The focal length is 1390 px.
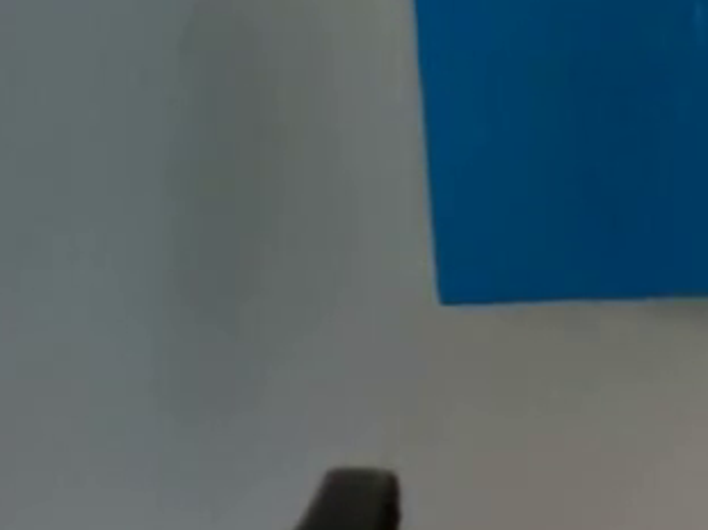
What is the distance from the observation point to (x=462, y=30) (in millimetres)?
193

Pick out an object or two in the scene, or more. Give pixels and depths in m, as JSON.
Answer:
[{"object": "cube", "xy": [604, 108], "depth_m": 0.190}]

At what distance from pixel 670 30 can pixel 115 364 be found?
0.415 feet

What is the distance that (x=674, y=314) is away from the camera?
24.1 centimetres

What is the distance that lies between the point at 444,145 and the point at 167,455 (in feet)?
0.321

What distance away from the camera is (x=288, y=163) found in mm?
253

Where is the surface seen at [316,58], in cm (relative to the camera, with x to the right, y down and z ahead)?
(-0.7, -3.7, 25.0)

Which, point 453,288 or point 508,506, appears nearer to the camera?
point 453,288

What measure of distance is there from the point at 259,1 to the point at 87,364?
7.5cm

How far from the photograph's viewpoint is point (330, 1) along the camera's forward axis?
24.8cm

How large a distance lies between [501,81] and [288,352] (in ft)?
0.272

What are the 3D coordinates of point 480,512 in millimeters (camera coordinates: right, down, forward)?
(23, 45, 252)

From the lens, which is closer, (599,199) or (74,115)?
(599,199)

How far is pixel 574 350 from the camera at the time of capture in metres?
0.245

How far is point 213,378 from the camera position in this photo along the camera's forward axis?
0.853 feet

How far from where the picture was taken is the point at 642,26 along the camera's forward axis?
188 millimetres

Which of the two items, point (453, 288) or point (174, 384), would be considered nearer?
point (453, 288)

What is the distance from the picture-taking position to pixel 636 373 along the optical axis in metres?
0.243
